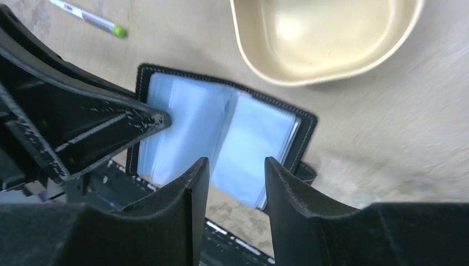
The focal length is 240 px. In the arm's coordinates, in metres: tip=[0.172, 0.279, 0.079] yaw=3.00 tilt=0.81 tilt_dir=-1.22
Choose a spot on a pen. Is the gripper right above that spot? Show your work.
Pen: at (92, 19)
Going straight down, the gripper lands at: (269, 141)
Error right in the image ≈ -0.204 m
Error up in the image ≈ 0.117 m
Image right, in the arm's axes = (cos(yaw), sin(yaw)) = (cos(3.00), sin(3.00)) = (-0.990, 0.141)
Image up, in the arm's axes = (-sin(yaw), cos(yaw)) = (-0.141, -0.990)
Move = error right * image right + error up * image up = -0.204 * (-0.990, 0.141) + 0.117 * (-0.141, -0.990) = (0.185, -0.145) m
New position = tip + move = (0.172, 0.279) + (0.185, -0.145) = (0.357, 0.134) m
Length of the move = sqrt(0.185^2 + (-0.145)^2) = 0.235 m
Lined up (within 0.02 m)? 0.235 >= 0.02, so no
